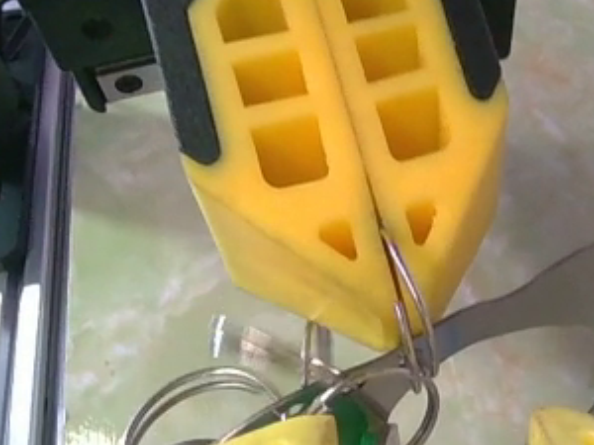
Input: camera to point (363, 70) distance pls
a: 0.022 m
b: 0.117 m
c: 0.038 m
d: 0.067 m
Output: b
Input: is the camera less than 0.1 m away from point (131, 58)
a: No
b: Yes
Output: a
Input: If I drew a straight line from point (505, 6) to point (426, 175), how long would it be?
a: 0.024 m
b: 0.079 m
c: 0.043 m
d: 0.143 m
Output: b
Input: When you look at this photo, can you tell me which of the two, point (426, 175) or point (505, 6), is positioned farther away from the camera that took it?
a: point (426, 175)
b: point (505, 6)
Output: b
